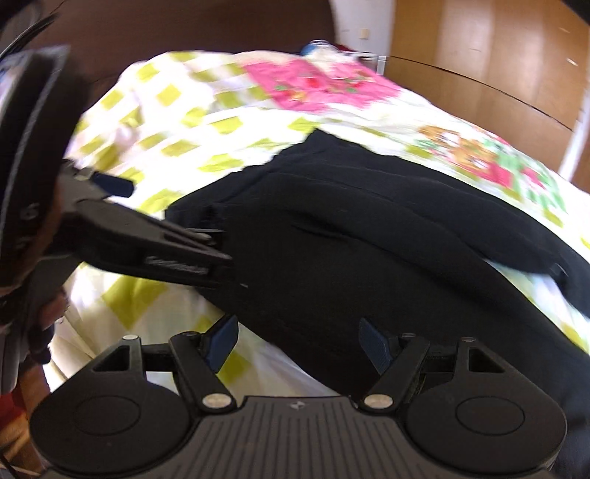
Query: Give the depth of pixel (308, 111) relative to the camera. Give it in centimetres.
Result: 63.3
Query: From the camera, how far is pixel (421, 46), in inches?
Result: 58.8
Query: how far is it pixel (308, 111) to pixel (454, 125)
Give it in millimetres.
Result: 526
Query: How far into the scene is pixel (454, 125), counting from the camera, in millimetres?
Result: 749
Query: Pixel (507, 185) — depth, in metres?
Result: 0.439
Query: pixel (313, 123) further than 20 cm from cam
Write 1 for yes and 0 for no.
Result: 1
